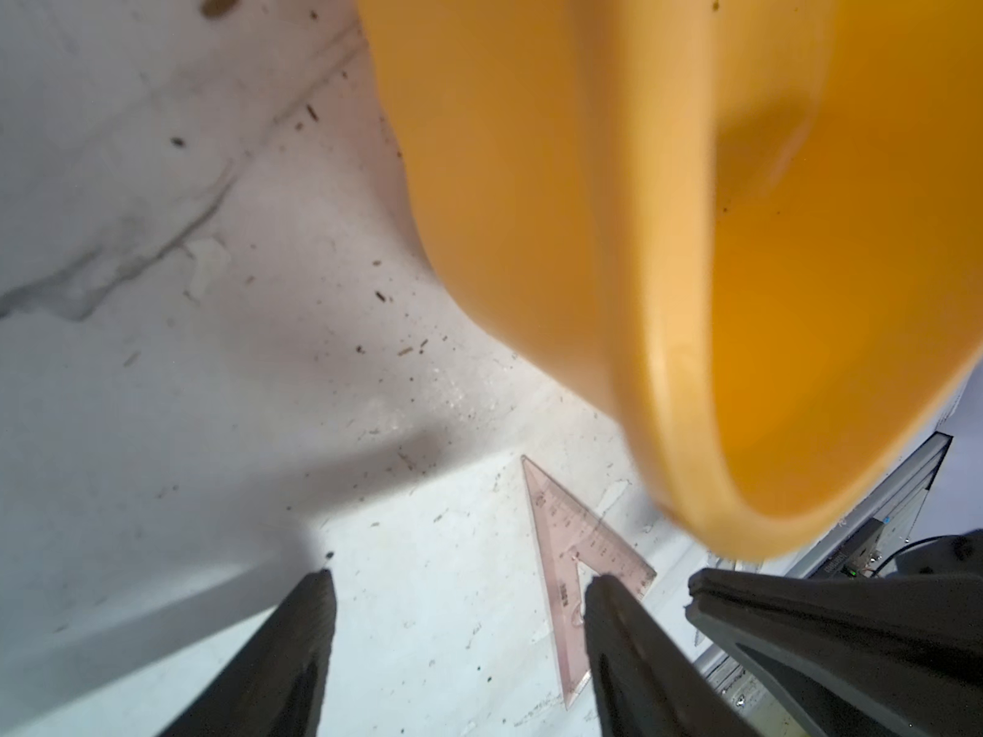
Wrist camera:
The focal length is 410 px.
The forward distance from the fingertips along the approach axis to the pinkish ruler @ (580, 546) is 4.7cm.
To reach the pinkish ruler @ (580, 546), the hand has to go right.
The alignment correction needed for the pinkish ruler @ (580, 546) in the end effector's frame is 4.3cm to the right and 3.9cm down.
